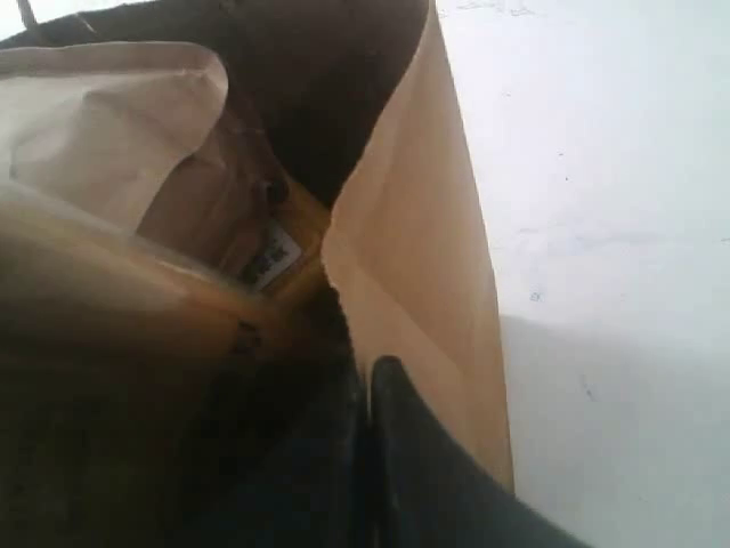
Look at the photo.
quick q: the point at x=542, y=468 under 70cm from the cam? Yes
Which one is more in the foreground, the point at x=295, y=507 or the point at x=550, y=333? The point at x=295, y=507
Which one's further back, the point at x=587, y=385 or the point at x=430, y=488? The point at x=587, y=385
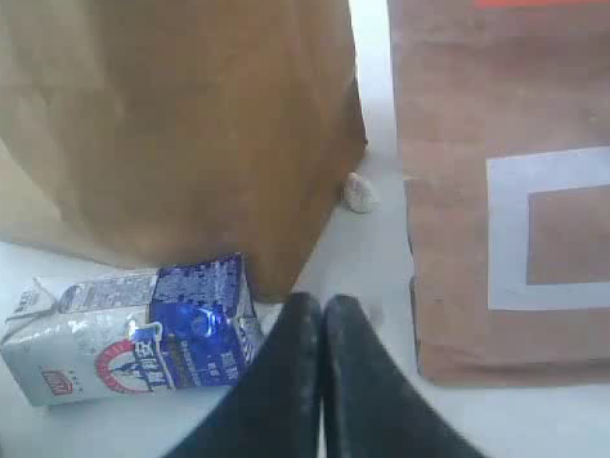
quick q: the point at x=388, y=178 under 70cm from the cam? Yes
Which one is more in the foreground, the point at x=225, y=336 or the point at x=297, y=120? The point at x=225, y=336
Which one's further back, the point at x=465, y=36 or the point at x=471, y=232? The point at x=471, y=232
